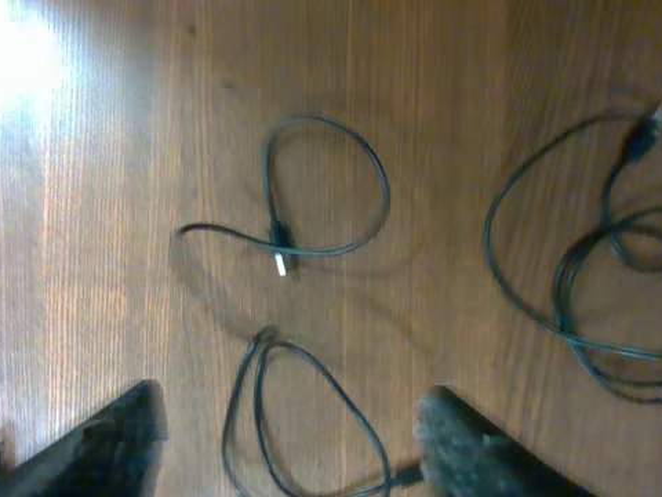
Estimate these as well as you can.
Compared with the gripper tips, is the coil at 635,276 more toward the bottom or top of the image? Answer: top
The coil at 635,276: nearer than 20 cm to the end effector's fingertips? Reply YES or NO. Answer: NO
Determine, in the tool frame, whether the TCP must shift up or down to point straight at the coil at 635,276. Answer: down
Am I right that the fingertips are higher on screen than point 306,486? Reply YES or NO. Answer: YES
